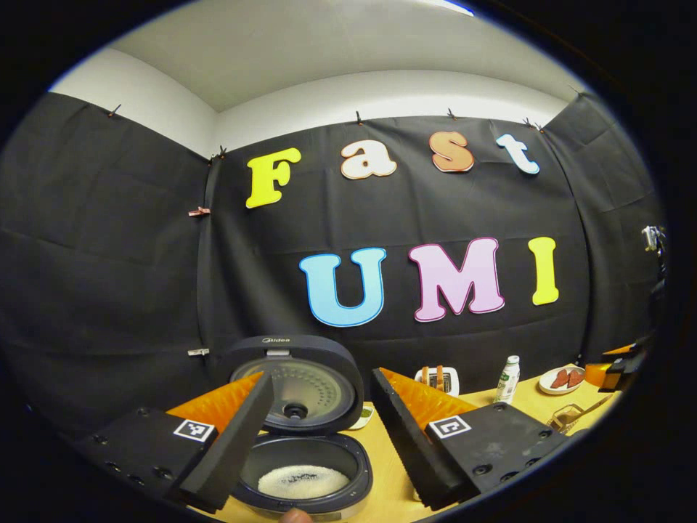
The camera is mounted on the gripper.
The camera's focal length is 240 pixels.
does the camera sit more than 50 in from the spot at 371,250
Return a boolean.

False

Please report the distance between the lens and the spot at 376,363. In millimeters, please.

Roughly 780 mm.

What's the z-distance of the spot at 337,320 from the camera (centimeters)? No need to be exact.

Roughly 83 cm.

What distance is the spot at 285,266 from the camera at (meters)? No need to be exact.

Roughly 0.89 m.

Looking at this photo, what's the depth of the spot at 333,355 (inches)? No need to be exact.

Roughly 11 in.

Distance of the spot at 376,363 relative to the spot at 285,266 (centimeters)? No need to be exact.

Roughly 55 cm.

